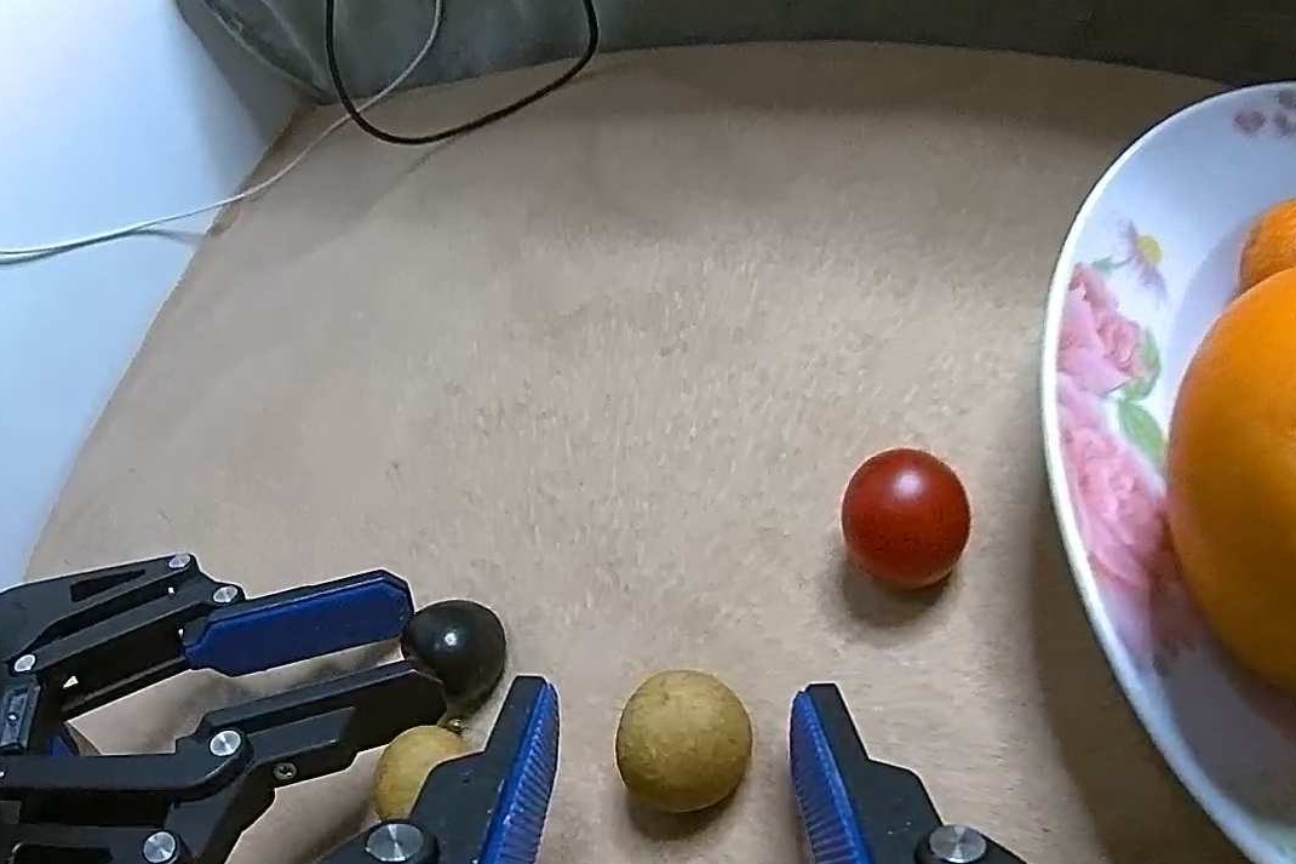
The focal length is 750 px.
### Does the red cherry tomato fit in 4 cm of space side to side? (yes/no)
Yes.

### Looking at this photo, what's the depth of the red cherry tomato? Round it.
About 12 cm.

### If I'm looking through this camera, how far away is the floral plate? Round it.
About 11 cm.

